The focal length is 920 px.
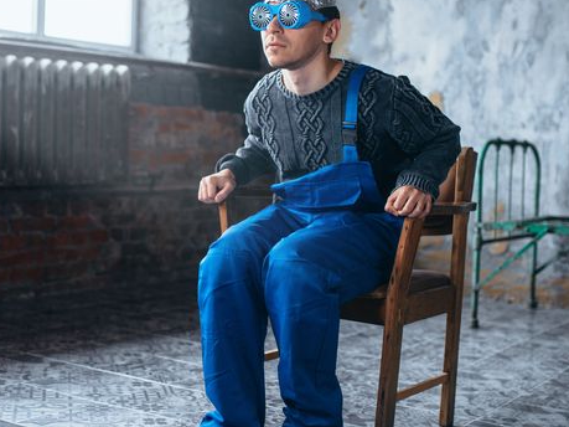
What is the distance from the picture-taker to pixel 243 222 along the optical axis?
7.94 feet

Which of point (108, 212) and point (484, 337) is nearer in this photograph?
point (484, 337)

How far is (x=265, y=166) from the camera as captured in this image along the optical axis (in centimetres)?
270

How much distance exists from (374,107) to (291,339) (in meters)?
0.66

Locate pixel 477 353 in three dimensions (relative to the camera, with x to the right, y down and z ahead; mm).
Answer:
(774, 560, 3794)

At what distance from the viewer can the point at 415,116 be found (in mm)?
2428

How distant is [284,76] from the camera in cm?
251

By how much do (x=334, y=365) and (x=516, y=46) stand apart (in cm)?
333

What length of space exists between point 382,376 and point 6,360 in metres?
1.56

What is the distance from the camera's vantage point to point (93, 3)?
17.4 feet

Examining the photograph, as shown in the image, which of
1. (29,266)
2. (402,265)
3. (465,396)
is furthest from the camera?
(29,266)

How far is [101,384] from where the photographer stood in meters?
3.00

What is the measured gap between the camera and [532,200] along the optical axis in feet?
16.9

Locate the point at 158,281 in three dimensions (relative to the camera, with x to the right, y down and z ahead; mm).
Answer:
(-743, 397, 5358)

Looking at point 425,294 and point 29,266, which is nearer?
point 425,294

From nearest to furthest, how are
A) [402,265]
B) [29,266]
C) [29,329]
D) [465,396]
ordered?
[402,265] → [465,396] → [29,329] → [29,266]

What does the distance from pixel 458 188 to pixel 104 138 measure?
2.69 metres

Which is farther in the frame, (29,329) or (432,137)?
(29,329)

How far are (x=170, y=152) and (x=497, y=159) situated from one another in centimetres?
187

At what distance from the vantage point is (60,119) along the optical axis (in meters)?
4.59

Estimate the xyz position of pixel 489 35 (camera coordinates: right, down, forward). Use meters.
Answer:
(1.13, -0.99, 5.19)

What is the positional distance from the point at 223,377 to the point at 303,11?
0.97 meters

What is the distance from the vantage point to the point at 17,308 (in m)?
4.34
